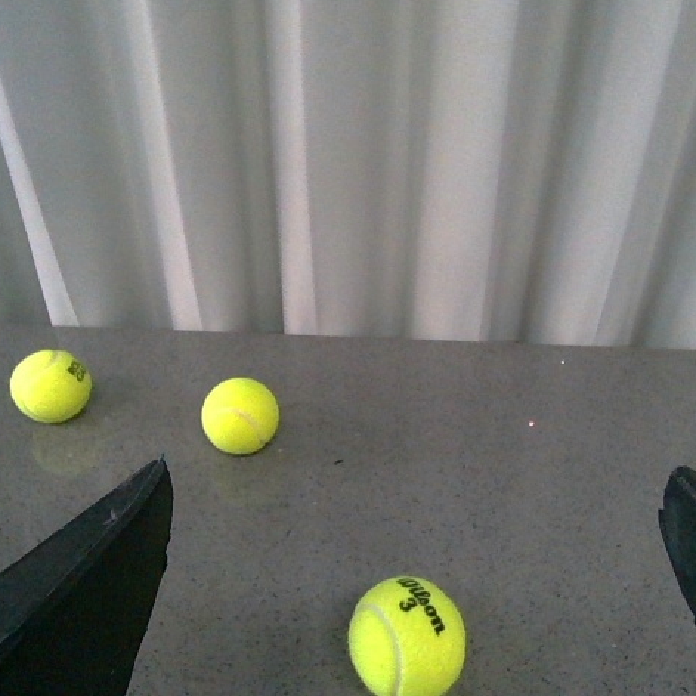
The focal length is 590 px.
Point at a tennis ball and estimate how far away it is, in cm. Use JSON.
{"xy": [407, 628], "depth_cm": 31.6}
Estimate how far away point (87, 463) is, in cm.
51.5
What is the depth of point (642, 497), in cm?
49.3
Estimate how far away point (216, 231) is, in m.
0.665
